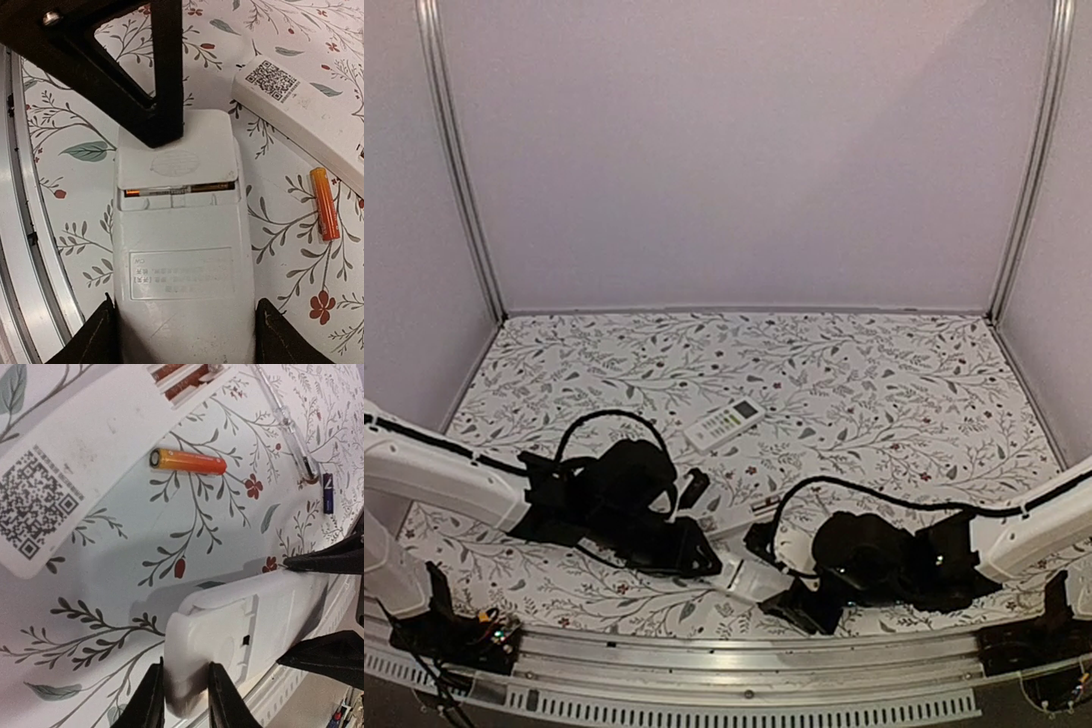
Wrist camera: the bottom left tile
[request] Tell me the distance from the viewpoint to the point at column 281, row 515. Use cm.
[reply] 19.1 centimeters
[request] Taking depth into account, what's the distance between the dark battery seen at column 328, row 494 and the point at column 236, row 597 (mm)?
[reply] 205 millimeters
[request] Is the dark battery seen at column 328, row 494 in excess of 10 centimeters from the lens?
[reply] yes
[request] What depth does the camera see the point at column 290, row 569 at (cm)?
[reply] 13.8 centimeters
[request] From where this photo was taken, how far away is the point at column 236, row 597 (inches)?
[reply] 3.8 inches
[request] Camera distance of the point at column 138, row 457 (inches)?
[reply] 3.7 inches
